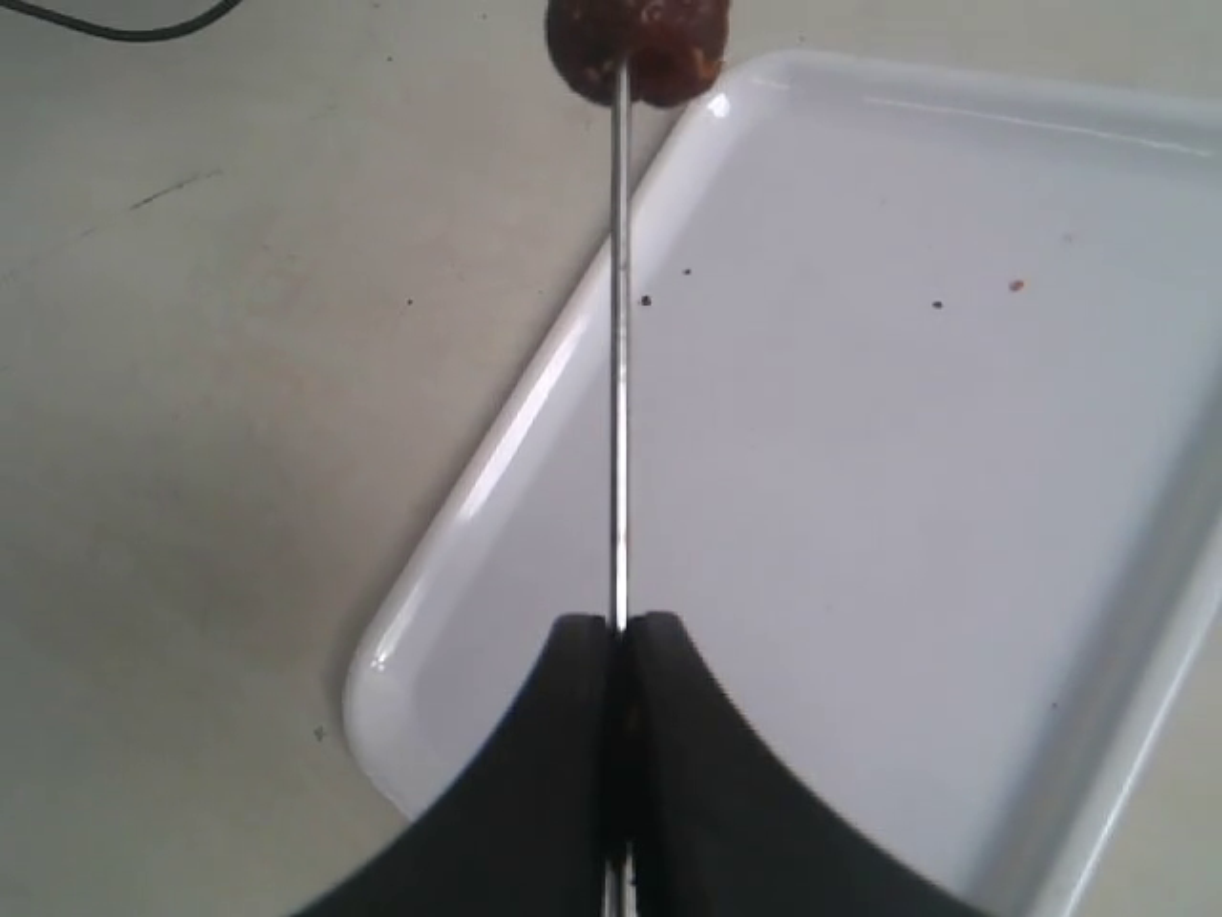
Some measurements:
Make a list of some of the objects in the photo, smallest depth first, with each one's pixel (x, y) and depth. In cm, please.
brown meatball: [674, 50]; 10.7 cm
white plastic tray: [928, 363]; 25.0 cm

